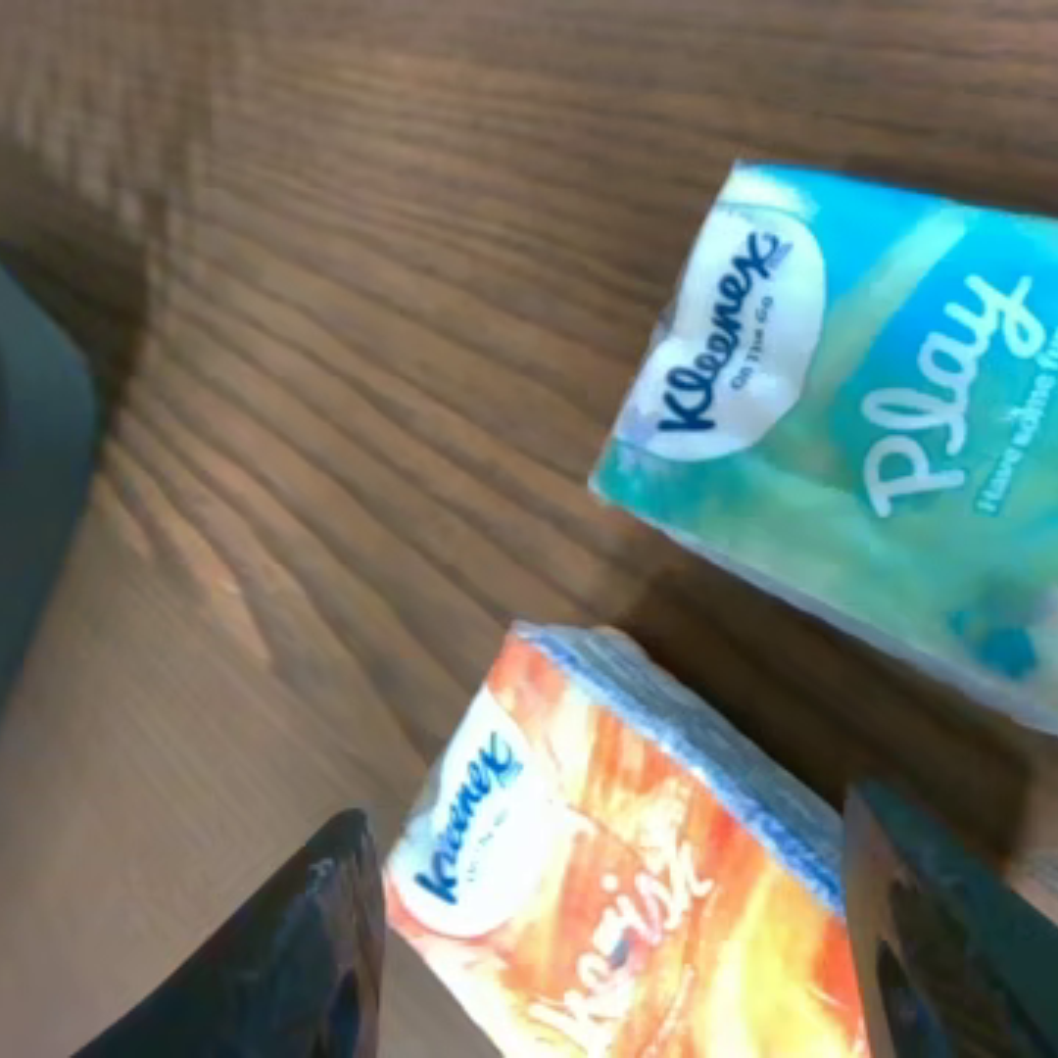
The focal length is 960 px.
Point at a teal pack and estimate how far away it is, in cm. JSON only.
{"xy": [971, 409], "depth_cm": 10.4}
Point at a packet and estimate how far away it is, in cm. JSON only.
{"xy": [618, 856], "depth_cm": 12.5}
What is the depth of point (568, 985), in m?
0.13
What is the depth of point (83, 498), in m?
0.28
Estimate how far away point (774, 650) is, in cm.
14.6
